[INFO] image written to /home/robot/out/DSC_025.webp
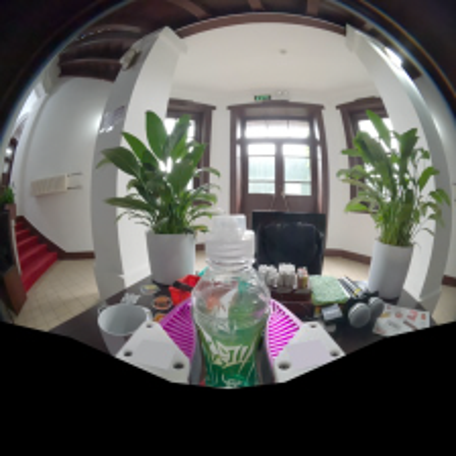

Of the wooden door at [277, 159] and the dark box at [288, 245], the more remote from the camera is the wooden door.
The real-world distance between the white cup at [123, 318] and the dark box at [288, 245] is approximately 78.3 cm.
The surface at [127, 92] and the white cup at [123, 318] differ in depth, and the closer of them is the white cup at [123, 318].
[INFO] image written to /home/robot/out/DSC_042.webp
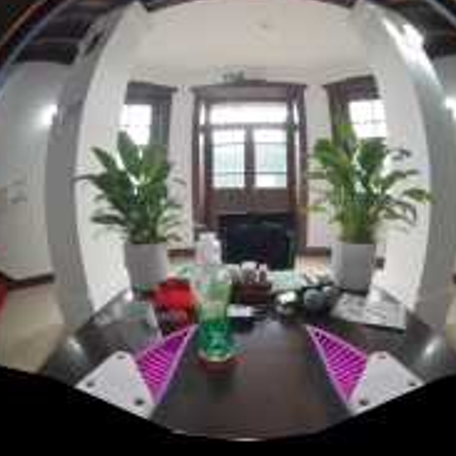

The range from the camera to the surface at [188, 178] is 347.0 cm.
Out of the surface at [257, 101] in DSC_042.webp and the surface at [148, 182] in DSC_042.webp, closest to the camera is the surface at [148, 182] in DSC_042.webp.
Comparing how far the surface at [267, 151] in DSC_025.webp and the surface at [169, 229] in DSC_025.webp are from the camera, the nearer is the surface at [169, 229] in DSC_025.webp.
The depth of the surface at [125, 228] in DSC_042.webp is 67.0 cm.
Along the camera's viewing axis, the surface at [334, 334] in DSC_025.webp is 25.5 cm out.
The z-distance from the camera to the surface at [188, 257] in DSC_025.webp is 51.0 cm.
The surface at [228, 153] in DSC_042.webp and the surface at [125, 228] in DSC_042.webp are 327.5 cm apart.
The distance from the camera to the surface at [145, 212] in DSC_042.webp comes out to 61.9 cm.
